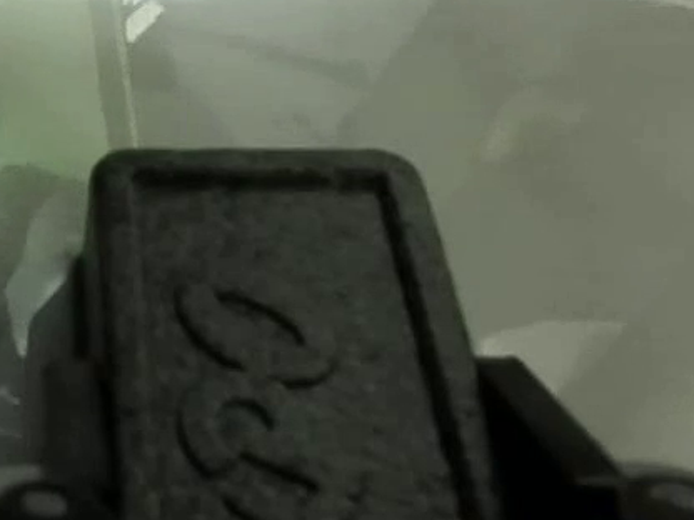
Which is nearer to us in this shot, point column 74, row 420 or point column 312, row 285? Tell me briefly.
Point column 74, row 420, I think.

Give the depth of the black block-shaped eraser seen at column 297, row 345 relative to the camera. Tell me briefly.
Maybe 16.1 cm.

What's the range from the camera to point column 576, row 434? Tell me briefly.
15.1 cm from the camera.

What's the depth of point column 371, row 352 in this frame? Answer in a sentence.
I'd estimate 16.3 cm.

